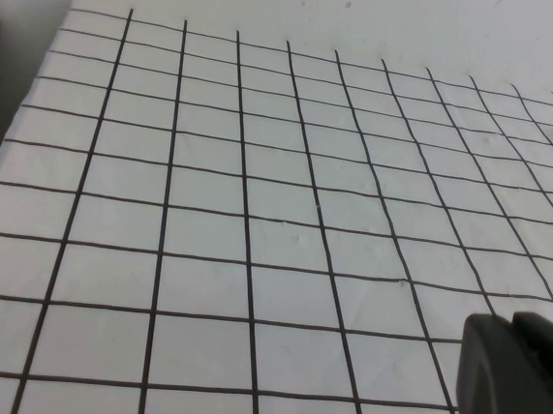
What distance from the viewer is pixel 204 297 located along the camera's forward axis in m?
0.30

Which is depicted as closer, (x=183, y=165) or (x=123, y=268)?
(x=123, y=268)

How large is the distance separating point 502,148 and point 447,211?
13.8cm

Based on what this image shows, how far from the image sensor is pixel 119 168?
37.2 cm

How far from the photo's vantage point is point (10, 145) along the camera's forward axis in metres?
0.36

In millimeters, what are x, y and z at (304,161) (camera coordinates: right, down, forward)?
(21, -34, 429)

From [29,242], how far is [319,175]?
199 mm

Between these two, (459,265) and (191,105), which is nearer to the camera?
(459,265)

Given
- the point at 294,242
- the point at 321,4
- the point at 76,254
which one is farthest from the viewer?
the point at 321,4

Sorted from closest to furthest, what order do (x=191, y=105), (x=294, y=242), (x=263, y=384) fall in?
1. (x=263, y=384)
2. (x=294, y=242)
3. (x=191, y=105)

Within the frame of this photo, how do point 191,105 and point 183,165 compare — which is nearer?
point 183,165

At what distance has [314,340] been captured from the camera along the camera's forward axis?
11.82 inches

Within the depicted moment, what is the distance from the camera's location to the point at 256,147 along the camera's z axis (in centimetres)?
42.8

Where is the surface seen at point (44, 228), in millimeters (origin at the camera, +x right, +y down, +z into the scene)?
(-125, 12, 317)

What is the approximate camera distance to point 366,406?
0.28m

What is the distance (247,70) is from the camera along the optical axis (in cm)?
52.3

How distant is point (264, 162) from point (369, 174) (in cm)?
8.0

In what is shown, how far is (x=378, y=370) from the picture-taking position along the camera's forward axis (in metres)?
0.29

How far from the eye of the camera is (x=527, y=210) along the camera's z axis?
0.45m

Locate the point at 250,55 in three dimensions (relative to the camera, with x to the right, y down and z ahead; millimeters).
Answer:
(-24, -141, 546)

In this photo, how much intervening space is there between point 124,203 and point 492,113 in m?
0.39

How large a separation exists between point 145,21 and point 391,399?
0.41 m

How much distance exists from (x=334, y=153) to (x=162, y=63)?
169 mm
